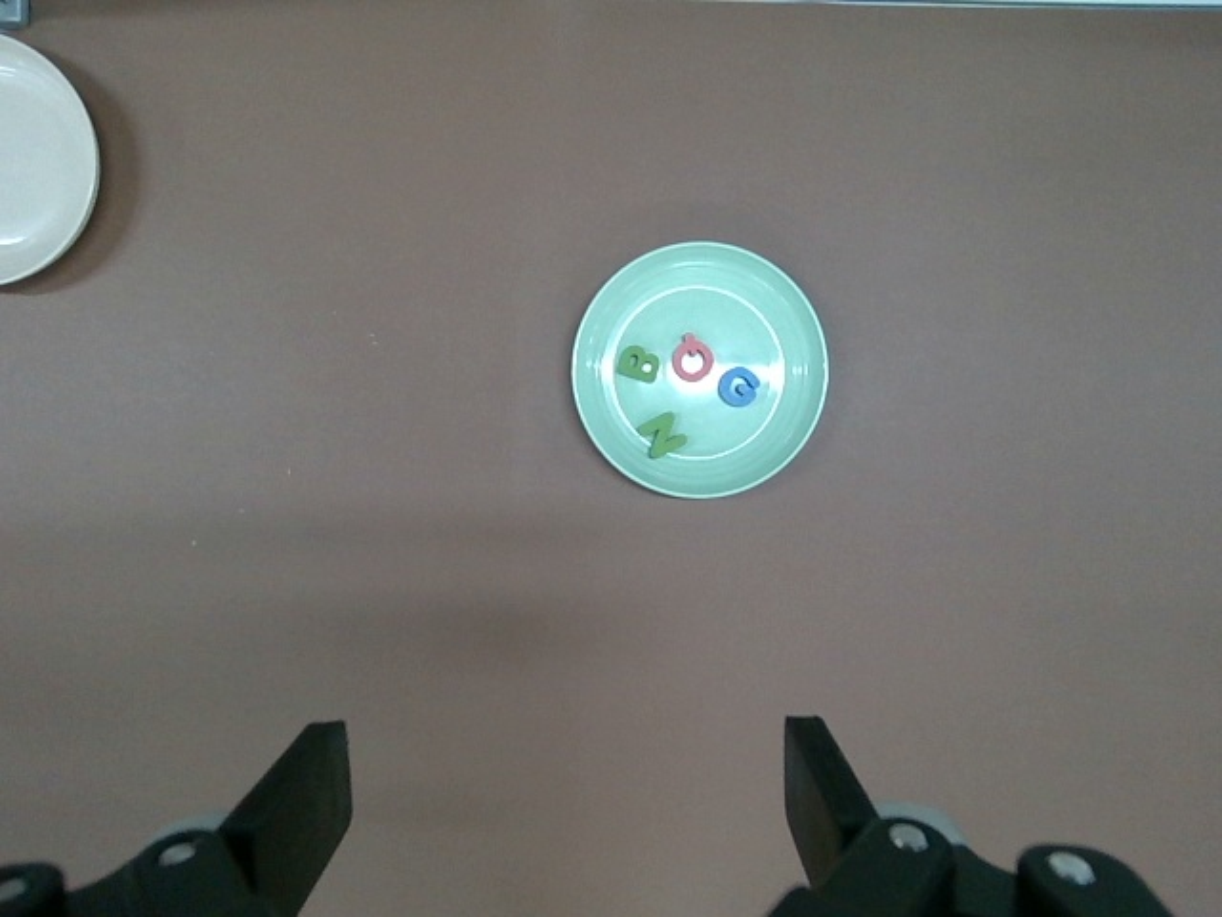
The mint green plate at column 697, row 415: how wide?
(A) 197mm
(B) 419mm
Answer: A
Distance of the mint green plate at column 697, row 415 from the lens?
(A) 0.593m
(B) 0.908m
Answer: A
